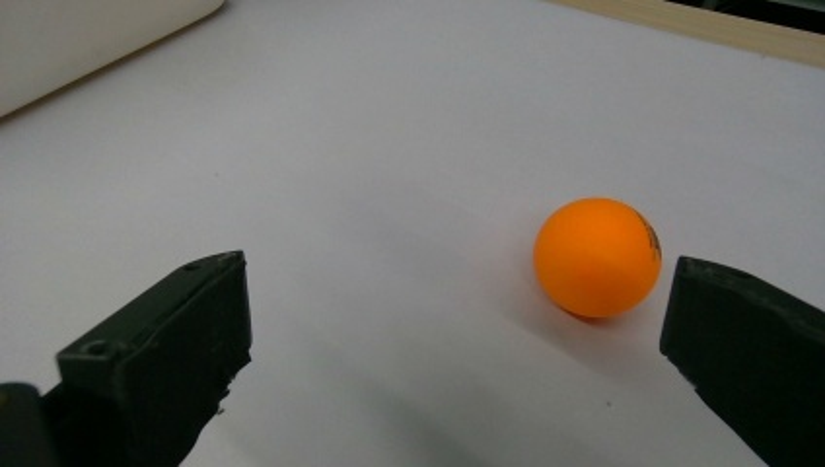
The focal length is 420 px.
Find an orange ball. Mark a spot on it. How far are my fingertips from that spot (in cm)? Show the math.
Where the fingertips would meet: pixel (445, 257), depth ≈ 11.2 cm
Orange ball: pixel (596, 251), depth ≈ 13.2 cm
Forward = object depth - fingertip depth = 13.2 - 11.2 = 2.0 cm
Right of the fingertips ≈ 4.9 cm
Down from the fingertips ≈ -0.1 cm
Total distance = sqrt(forward^2 + right^2 + down^2) = sqrt(2.0^2 + 4.9^2 + (-0.1)^2) = 5.3 cm
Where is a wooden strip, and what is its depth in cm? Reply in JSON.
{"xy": [787, 43], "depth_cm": 24.6}
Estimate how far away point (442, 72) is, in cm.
24.4
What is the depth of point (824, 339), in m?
0.061
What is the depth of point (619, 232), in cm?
13.2
